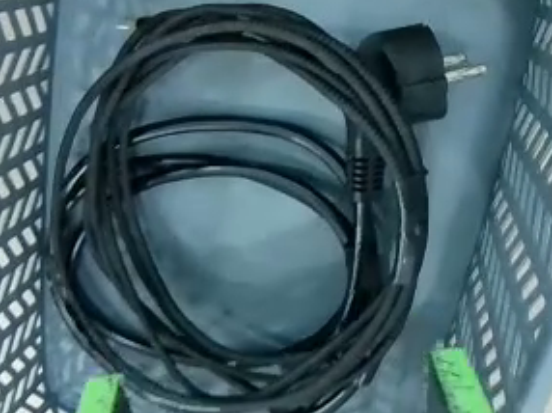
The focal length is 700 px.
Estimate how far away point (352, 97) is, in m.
0.252
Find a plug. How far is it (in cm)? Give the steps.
Pixel: (408, 60)
Edge pixels: (383, 32), (447, 93)
Apparent span = sqrt((447 - 383)**2 + (93 - 32)**2) = 88 px
True span ~ 3.2 cm
Depth = focal length * true span / apparent span = 700 * 3.2 / 88 = 25.5 cm
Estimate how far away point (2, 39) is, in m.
0.259
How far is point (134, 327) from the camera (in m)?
0.342
